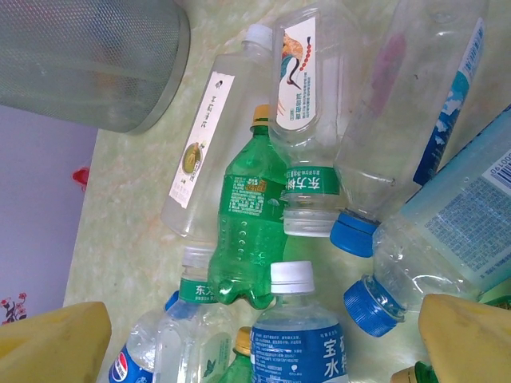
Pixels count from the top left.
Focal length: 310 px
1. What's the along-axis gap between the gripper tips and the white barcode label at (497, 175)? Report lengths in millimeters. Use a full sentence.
Depth-wise, along the approach, the white barcode label at (497, 175) lies in front of the fingers by 58 mm.
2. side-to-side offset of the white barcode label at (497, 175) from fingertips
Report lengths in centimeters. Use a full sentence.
The lateral offset of the white barcode label at (497, 175) from the gripper fingertips is 10.4 cm to the right.
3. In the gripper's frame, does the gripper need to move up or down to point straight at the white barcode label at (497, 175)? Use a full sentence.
For pointing at the white barcode label at (497, 175), the required vertical shift in the gripper's own frame is up.
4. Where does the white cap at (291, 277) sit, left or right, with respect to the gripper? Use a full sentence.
Relative to the gripper, the white cap at (291, 277) is on the right.
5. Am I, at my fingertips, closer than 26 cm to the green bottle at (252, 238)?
yep
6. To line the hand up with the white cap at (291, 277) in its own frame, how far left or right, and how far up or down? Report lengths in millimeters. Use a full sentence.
The alignment correction needed for the white cap at (291, 277) in the tool frame is 21 mm to the right and 69 mm down.
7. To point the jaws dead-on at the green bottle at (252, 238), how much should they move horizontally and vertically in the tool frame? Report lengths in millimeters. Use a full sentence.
To line the gripper up with the green bottle at (252, 238) in its own frame, it should move 6 mm to the left and 57 mm down.
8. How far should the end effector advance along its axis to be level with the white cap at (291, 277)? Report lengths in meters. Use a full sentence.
The white cap at (291, 277) lies ahead of the gripper tips, along the gripper axis, by 0.099 m.
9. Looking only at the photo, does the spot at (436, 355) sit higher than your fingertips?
Nope.
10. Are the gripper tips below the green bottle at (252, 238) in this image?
Yep.
